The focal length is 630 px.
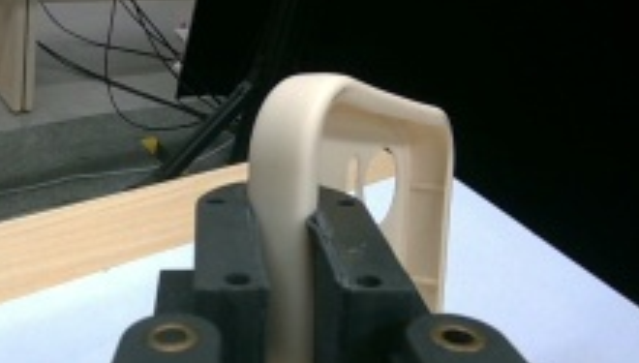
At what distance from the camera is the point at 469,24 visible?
4.023ft

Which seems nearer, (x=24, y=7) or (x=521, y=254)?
(x=521, y=254)

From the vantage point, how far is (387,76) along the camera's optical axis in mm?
1387

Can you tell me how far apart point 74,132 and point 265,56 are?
0.594 metres

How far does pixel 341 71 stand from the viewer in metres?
1.487

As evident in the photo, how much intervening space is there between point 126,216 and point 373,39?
0.982 metres

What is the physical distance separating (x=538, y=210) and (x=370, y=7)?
545 millimetres

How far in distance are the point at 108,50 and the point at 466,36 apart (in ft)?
4.464

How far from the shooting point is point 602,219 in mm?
1102

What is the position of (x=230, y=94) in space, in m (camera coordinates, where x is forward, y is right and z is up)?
(1.593, -0.228, 0.221)

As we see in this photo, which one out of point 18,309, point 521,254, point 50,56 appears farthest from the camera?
point 50,56

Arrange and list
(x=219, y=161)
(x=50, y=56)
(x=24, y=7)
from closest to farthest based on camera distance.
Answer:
1. (x=24, y=7)
2. (x=219, y=161)
3. (x=50, y=56)

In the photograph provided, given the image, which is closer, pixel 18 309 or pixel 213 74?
pixel 18 309

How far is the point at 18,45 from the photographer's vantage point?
158.6cm

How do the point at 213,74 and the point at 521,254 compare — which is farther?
the point at 213,74

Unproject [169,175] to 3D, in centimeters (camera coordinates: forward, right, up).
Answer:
(158.7, -38.6, 1.5)

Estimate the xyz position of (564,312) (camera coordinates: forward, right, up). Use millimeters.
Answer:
(554, 199, -108)

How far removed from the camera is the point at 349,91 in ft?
0.408

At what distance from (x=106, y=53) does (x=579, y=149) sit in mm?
1591

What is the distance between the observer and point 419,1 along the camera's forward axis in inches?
51.06

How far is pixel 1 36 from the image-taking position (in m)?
1.631

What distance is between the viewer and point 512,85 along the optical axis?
1.184m

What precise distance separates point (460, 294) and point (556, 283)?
105 millimetres
